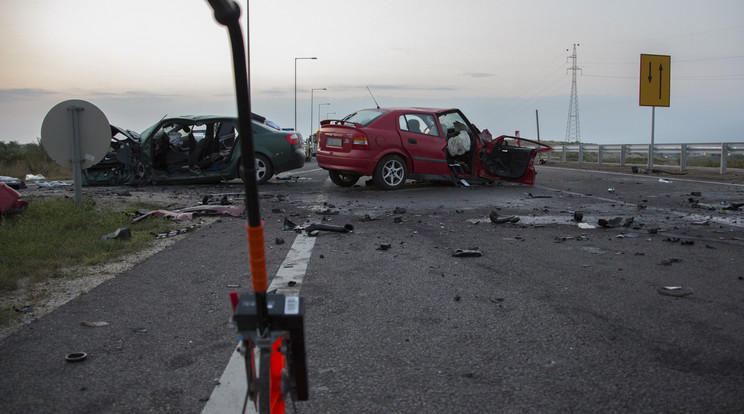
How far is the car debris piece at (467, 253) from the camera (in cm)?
589.5
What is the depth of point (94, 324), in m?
3.712
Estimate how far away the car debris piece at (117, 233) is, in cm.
687.5
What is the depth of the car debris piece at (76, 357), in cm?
311.1
